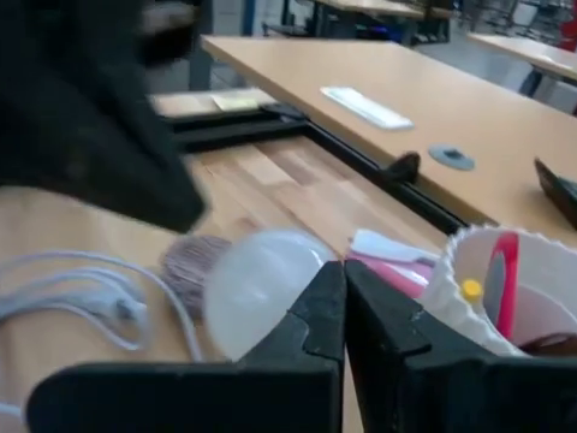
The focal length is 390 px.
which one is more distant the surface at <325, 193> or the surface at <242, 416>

surface at <325, 193>

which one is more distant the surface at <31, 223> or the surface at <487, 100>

surface at <487, 100>

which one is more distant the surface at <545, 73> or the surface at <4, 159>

surface at <545, 73>

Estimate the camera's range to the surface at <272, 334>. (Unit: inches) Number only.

2.6

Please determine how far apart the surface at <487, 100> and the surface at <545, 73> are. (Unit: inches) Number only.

54.2

